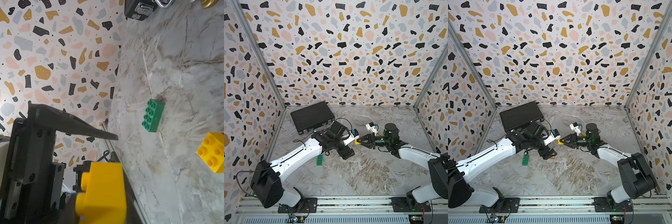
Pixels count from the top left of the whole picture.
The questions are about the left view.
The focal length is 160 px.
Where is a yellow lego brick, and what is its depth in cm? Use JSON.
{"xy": [104, 206], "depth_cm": 6.9}
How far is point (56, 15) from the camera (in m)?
0.607
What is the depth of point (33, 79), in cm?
67.2
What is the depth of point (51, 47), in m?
0.643
